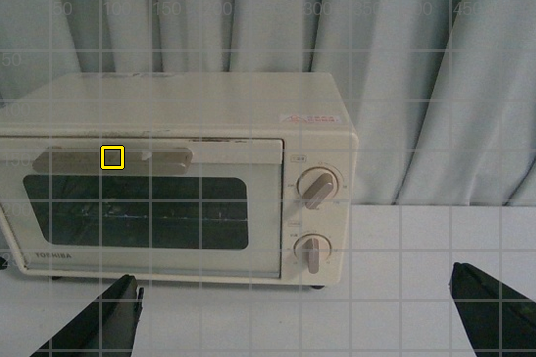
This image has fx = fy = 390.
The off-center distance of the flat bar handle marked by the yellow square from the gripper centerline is 122mm left.
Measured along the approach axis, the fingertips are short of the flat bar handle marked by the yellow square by 223mm.
